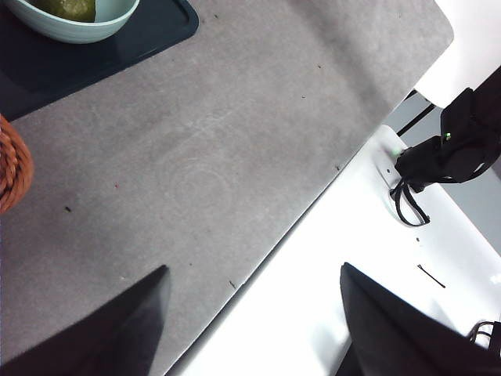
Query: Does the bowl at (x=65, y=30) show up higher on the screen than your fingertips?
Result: Yes.
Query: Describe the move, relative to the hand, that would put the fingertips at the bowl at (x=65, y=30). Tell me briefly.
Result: Should be 16.6cm to the left, 9.1cm up and 23.0cm forward.
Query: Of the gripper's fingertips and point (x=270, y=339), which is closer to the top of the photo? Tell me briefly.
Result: The gripper's fingertips are nearer the top of the photo than point (x=270, y=339).
